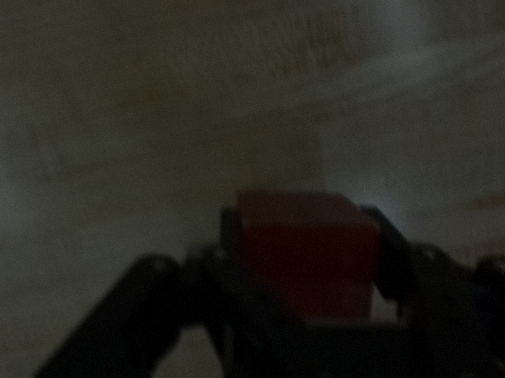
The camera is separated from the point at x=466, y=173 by 20.4 cm.
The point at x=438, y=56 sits 18.7 cm from the camera.
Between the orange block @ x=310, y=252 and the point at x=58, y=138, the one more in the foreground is the orange block @ x=310, y=252.
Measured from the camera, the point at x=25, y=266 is 19.3 cm away.
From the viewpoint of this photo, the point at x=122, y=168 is 18.5 cm away.
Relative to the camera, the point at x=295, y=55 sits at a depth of 18.1 cm.
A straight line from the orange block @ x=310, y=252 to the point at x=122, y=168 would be 10.0 cm long.
